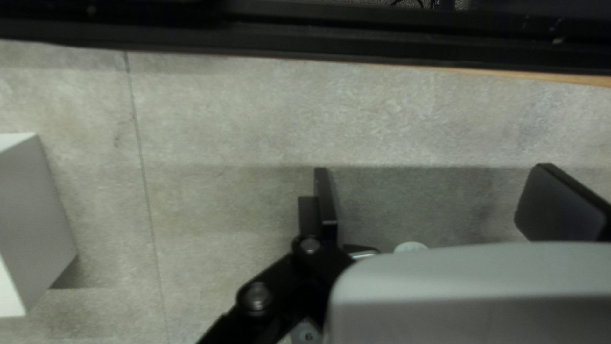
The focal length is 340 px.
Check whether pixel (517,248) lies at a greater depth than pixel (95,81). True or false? false
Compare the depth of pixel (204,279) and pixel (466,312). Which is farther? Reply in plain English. Pixel (204,279) is the farther one.
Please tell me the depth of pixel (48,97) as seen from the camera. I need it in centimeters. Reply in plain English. Pixel (48,97) sits about 13.8cm away.
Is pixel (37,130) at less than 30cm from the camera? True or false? true
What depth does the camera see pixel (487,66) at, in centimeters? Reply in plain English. It's roughly 14.4cm from the lens.
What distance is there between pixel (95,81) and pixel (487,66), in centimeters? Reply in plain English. Around 16.1cm, point to point.
